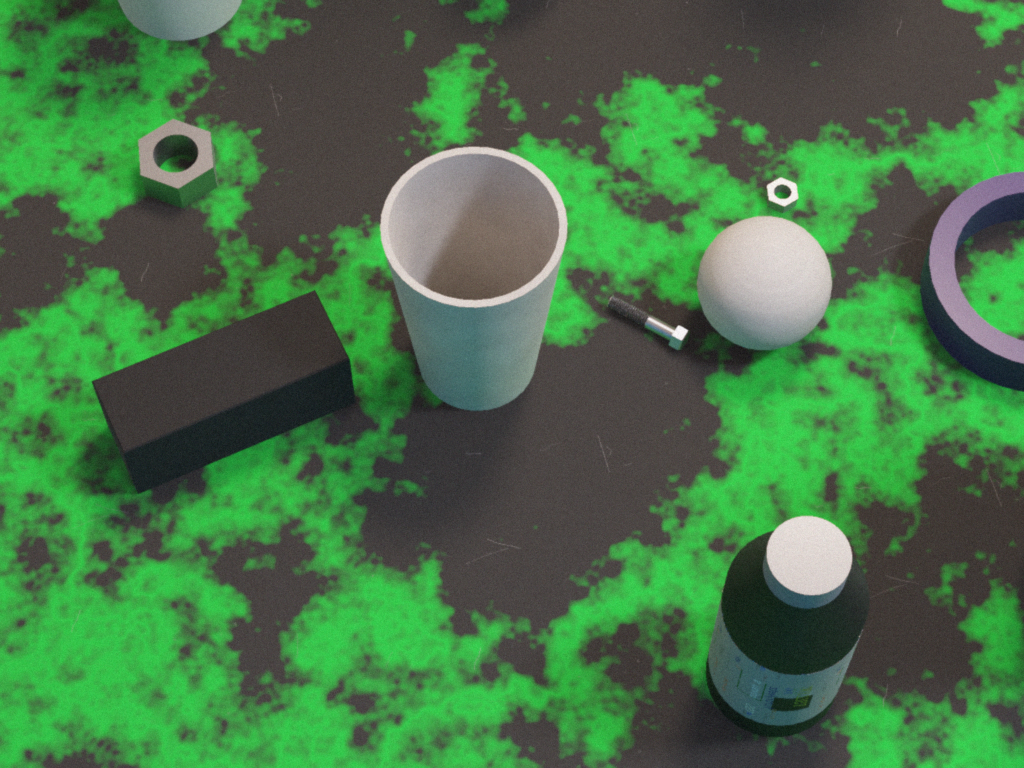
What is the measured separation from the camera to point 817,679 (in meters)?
0.82

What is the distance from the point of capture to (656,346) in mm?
958

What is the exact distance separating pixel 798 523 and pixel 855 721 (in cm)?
13.2

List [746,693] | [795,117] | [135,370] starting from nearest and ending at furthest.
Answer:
[746,693] → [135,370] → [795,117]

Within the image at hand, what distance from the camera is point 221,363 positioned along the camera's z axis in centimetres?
90.8

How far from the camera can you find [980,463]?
0.93m

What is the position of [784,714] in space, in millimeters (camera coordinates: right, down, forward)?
(105, 127, 853)

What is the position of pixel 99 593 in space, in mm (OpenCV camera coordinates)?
(-169, 86, 906)

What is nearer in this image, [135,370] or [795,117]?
[135,370]

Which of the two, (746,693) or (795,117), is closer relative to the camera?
(746,693)

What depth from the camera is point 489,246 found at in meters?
0.92

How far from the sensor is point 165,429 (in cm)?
89.4

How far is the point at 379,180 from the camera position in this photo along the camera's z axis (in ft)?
3.27

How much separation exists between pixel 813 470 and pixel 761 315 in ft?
0.23

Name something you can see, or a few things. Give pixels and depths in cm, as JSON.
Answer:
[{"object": "nut", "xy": [783, 188], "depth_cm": 99.1}, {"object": "block", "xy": [226, 391], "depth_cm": 90.2}]

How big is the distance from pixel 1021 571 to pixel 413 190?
29.4cm

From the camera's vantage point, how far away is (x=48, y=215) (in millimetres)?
988

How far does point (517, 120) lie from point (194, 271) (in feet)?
0.54
